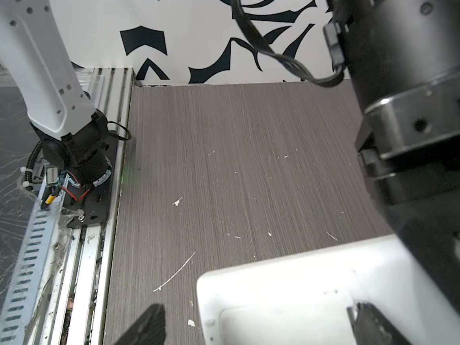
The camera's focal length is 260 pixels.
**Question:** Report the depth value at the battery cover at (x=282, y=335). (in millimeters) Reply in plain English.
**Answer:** Roughly 110 mm from the viewpoint.

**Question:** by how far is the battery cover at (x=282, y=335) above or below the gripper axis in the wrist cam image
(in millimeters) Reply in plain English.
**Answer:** Move 21 mm down.

